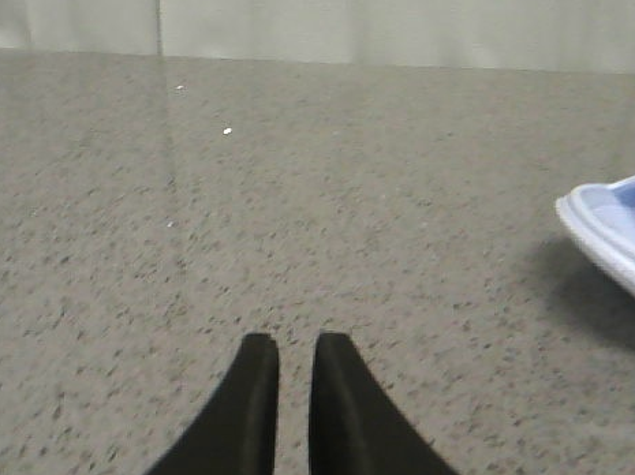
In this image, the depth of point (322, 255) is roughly 309 millimetres.
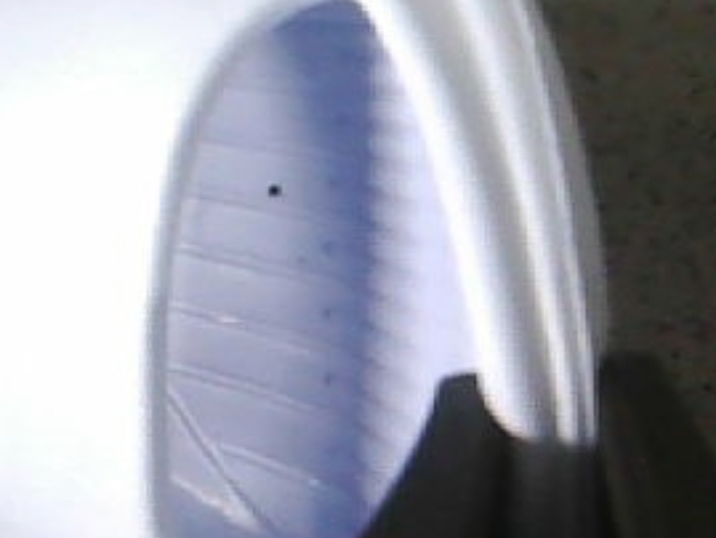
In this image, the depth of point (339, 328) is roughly 156 millimetres.
